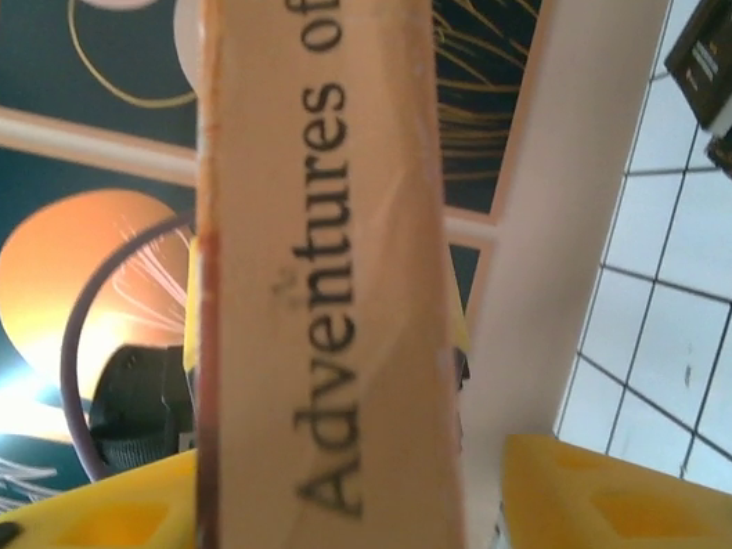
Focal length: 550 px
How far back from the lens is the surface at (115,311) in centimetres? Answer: 61.4 centimetres
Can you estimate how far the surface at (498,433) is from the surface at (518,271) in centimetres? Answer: 20.6 centimetres
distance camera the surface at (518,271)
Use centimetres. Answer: 65.7 centimetres
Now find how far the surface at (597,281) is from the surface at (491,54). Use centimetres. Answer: 28.6 centimetres
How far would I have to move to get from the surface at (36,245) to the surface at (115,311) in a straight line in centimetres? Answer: 12.3 centimetres
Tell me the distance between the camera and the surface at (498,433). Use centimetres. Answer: 68.9 centimetres
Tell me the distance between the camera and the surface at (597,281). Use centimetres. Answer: 59.5 centimetres
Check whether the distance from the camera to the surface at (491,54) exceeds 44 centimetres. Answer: Yes
